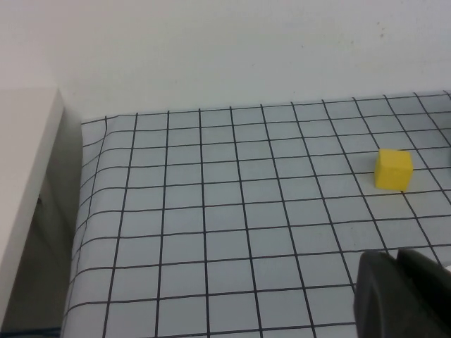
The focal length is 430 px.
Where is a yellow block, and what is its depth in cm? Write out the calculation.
Position in the image: (393, 170)
Endpoints: (391, 189), (395, 150)
Size in pixels = sqrt((395 - 391)^2 + (189 - 150)^2) = 39 px
Actual size: about 5.4 cm
Distance from the camera = focal length * actual size / size in pixels = 430 * 5.4 / 39 = 59.5 cm
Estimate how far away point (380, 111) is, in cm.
74.9
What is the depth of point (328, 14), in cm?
67.3
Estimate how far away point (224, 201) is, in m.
0.589
